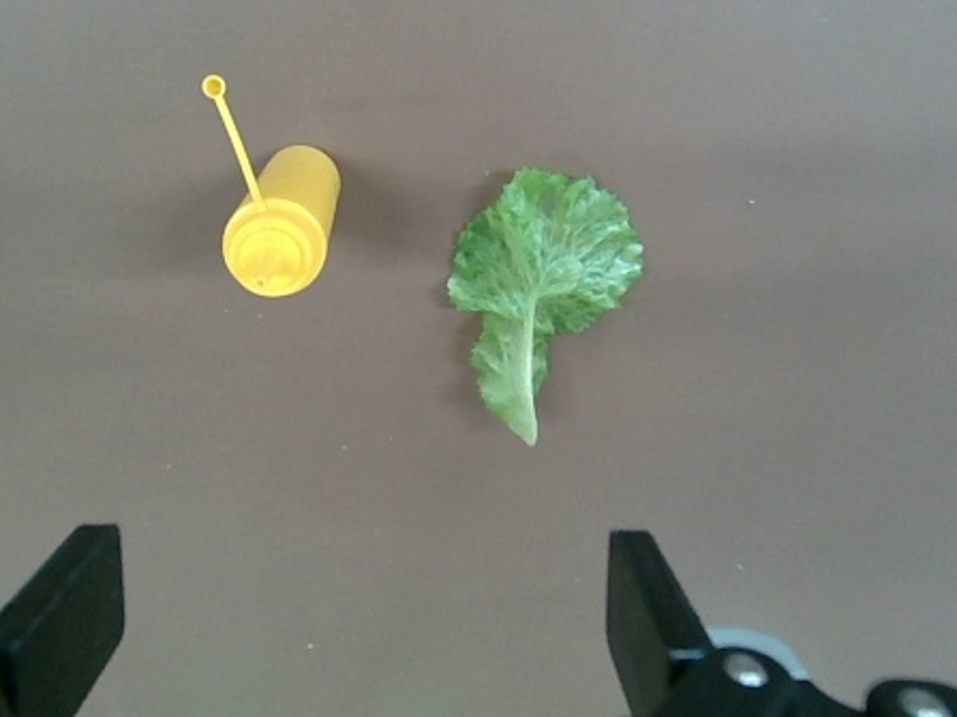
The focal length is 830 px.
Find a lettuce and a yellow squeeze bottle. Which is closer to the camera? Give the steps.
Lettuce: at (547, 255), depth ~ 51.2 cm
Yellow squeeze bottle: at (277, 234), depth ~ 36.5 cm
Comparison: 36.5 < 51.2
Closer: yellow squeeze bottle
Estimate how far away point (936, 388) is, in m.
0.58
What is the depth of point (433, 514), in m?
0.59
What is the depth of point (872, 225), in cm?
54.0
